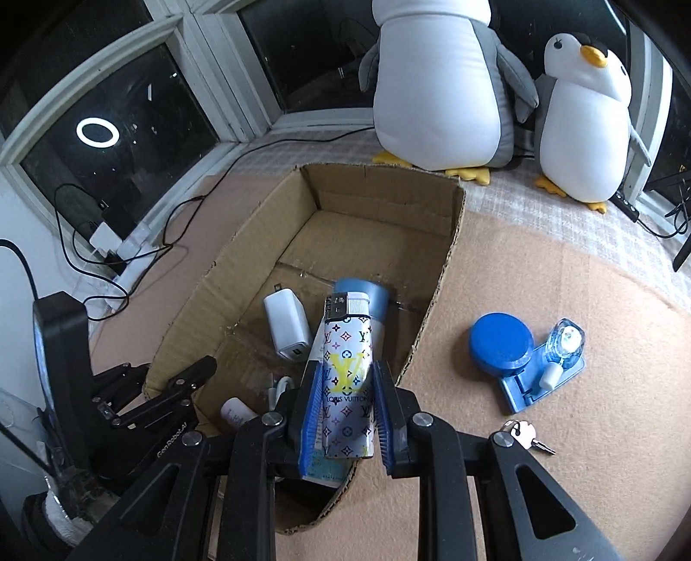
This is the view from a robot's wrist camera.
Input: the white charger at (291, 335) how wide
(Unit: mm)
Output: 27
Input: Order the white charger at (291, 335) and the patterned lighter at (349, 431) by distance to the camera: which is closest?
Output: patterned lighter
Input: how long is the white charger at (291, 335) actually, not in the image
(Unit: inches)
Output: 2.2
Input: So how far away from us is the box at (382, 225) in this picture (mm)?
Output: 250
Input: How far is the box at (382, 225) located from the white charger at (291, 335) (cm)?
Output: 14.2
